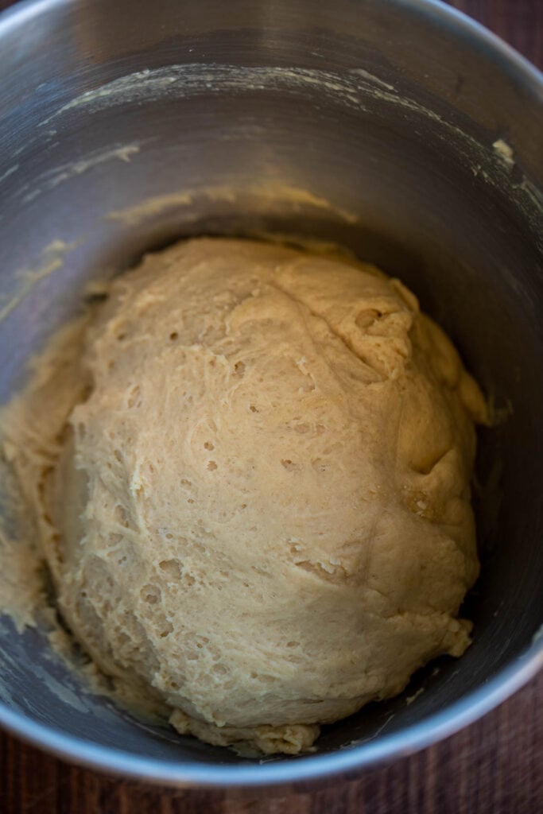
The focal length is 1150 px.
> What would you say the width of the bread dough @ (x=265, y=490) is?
17.0 cm
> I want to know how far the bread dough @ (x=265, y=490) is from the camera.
37.6 cm
